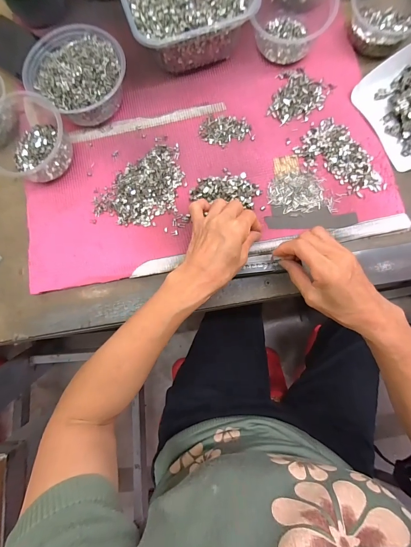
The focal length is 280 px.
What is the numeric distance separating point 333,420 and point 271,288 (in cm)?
31.8

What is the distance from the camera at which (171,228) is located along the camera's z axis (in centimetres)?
38.9

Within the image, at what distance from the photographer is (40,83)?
382mm

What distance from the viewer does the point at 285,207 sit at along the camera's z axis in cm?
38.7

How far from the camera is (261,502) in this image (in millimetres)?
250

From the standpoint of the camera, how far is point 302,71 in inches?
16.31

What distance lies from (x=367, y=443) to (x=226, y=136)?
57.5 cm

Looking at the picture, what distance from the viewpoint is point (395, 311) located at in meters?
0.30

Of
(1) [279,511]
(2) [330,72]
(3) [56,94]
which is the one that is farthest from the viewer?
(2) [330,72]

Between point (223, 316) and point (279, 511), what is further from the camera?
point (223, 316)

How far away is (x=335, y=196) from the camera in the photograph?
38.5 centimetres

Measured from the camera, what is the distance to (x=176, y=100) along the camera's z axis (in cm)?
42.8

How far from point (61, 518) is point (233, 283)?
11.28 inches

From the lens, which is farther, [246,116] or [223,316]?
[223,316]

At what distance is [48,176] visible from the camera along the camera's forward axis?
0.39 metres

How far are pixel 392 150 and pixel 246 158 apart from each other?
0.21m

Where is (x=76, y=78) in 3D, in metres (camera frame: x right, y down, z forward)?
(-0.170, -0.257, 0.365)

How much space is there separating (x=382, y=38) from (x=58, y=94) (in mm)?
464

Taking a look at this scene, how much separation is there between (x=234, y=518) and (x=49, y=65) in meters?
0.57

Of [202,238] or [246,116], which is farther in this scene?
[246,116]

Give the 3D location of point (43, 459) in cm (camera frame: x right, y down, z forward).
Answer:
(-15.9, 18.4, 27.2)

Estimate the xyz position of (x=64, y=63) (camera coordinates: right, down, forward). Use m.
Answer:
(-0.189, -0.282, 0.372)

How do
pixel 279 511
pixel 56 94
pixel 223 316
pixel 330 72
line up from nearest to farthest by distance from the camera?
pixel 279 511, pixel 56 94, pixel 330 72, pixel 223 316
